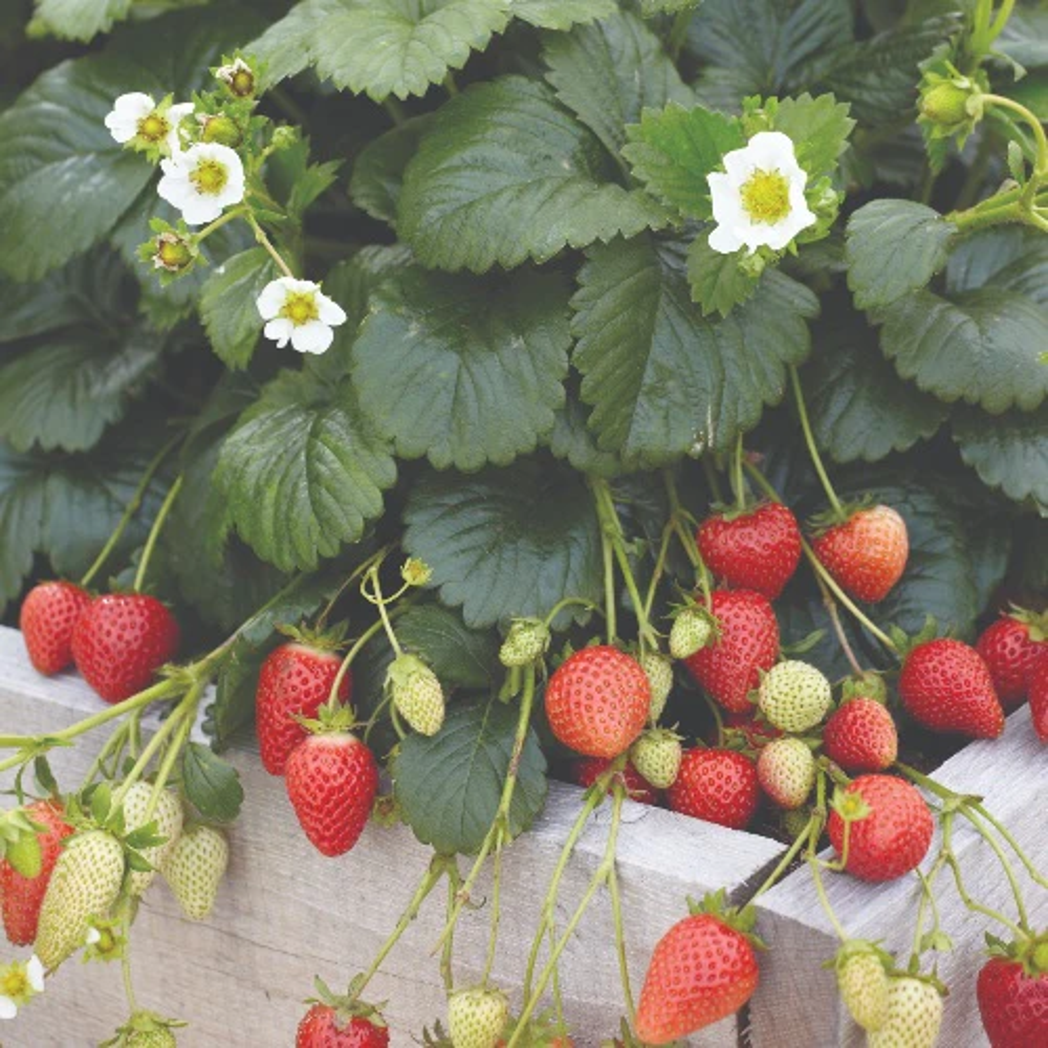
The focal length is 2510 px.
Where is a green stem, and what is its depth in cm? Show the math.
Position in the image: (575, 917)
Endpoints: (512, 1046), (621, 784)
Size in pixels = √((621 - 512)² + (1046 - 784)²) = 284 px
Physical size ≈ 7.3 cm
Distance = focal length × physical size / size in pixels = 2510 × 7.3 / 284 = 64.5 cm
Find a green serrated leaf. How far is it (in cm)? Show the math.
Position in the image: (512, 183)
Endpoints: (405, 181), (661, 208)
Size in pixels = √((661 - 405)² + (208 - 181)²) = 257 px
Physical size ≈ 7.2 cm
Distance = focal length × physical size / size in pixels = 2510 × 7.2 / 257 = 70.3 cm
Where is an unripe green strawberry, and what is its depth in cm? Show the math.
Position in the image: (78, 893)
Endpoints: (45, 967), (107, 833)
Size in pixels = √((107 - 45)² + (967 - 833)²) = 148 px
Physical size ≈ 3.7 cm
Distance = focal length × physical size / size in pixels = 2510 × 3.7 / 148 = 62.8 cm
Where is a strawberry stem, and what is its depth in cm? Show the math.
Position in the image: (128, 512)
Endpoints: (82, 587), (179, 434)
Size in pixels = √((179 - 82)² + (587 - 434)²) = 181 px
Physical size ≈ 5.9 cm
Distance = focal length × physical size / size in pixels = 2510 × 5.9 / 181 = 81.8 cm
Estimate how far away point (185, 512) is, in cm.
78.9
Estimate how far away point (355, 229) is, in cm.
87.7
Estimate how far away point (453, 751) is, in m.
0.67
